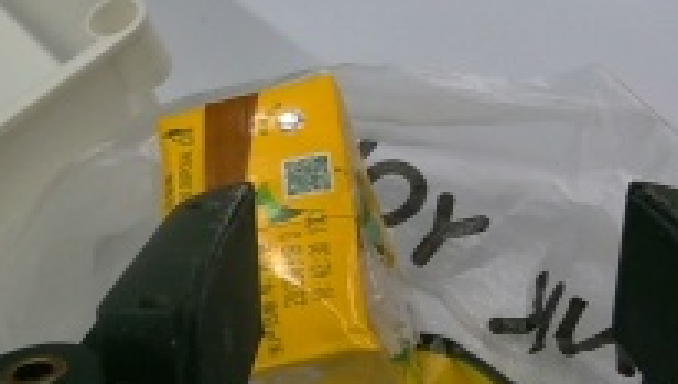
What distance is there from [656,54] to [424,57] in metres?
0.091

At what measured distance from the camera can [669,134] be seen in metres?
0.188

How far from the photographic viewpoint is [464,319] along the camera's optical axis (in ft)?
0.751

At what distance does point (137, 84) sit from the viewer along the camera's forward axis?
0.236 metres

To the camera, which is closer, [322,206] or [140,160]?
[322,206]

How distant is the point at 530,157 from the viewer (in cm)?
24.3

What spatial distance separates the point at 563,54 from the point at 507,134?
0.093m

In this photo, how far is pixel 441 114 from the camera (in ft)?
0.683

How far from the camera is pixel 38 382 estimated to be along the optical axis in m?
0.068

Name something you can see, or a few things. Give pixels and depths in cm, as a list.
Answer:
- carton (302, 216): 13.8 cm

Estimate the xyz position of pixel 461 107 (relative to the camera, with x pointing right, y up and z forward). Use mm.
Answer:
(35, 24, 205)

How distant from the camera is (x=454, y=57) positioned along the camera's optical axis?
11.47 inches

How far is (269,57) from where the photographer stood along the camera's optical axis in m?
0.312

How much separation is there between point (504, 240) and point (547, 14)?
111 mm

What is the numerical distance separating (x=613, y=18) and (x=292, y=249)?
0.210 meters

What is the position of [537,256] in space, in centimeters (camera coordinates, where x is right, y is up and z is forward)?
(6.6, -2.1, 23.3)

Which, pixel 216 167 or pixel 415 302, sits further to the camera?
pixel 415 302
